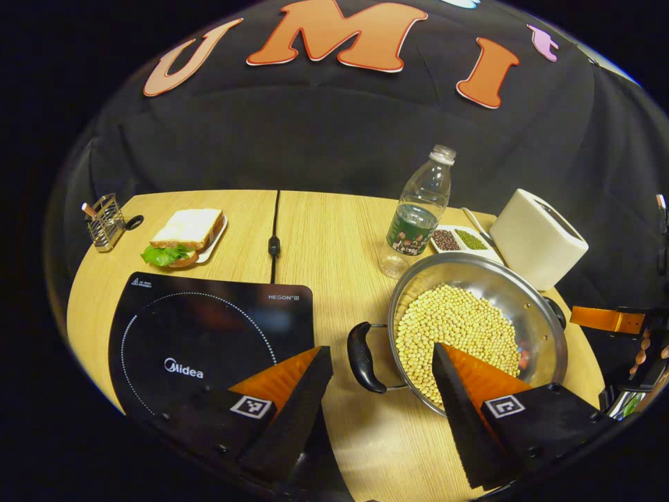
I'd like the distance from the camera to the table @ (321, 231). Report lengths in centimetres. around 41.1 centimetres
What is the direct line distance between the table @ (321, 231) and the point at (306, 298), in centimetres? around 19.2 centimetres
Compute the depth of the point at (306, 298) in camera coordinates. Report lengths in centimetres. around 24.9 centimetres
